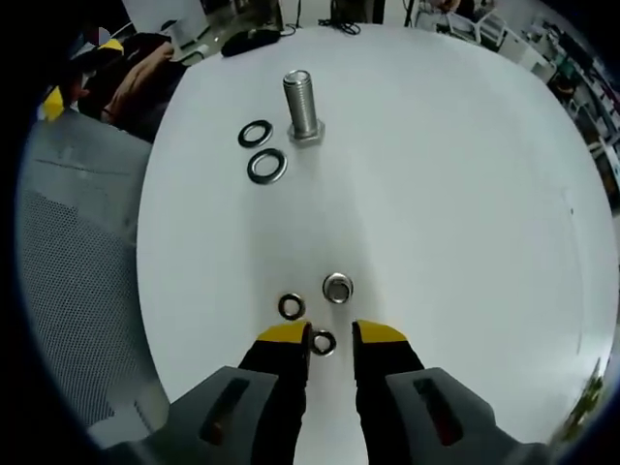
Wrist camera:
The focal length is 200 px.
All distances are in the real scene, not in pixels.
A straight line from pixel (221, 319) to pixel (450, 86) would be 14.9 in long.
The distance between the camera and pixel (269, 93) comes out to 7.6 in.
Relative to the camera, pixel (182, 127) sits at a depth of 7.7 in.
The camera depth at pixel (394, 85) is 7.5 in.
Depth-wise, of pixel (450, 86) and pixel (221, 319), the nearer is pixel (221, 319).
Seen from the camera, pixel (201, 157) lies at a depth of 6.9 in.
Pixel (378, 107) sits 7.1 in from the camera.
